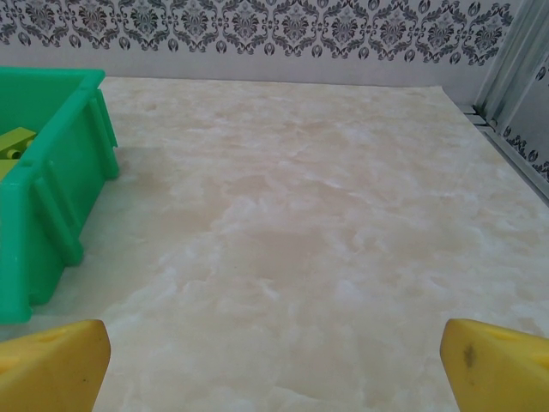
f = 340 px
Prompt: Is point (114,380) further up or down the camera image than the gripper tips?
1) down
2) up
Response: 1) down

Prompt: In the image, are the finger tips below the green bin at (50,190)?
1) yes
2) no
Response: 1) yes

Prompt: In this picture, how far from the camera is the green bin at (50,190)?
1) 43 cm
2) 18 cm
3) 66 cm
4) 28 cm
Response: 2) 18 cm

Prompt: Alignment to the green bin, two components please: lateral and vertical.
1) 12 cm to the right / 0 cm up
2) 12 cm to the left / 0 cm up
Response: 2) 12 cm to the left / 0 cm up

